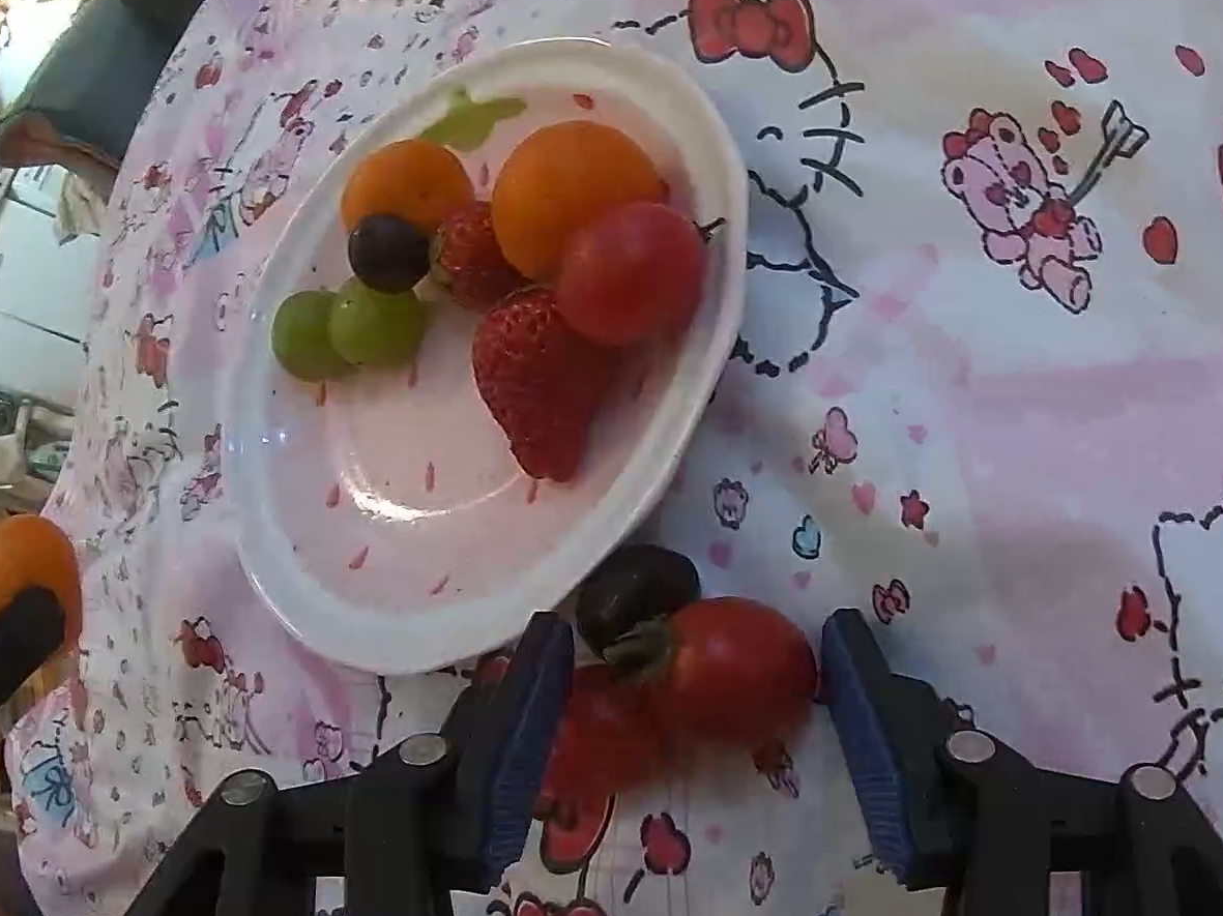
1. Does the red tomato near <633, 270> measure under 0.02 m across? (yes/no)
no
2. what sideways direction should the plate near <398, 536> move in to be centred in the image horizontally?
right
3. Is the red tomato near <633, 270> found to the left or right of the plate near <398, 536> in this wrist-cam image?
right
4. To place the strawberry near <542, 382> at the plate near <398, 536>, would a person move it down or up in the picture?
down
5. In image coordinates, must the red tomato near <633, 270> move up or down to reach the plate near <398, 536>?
down
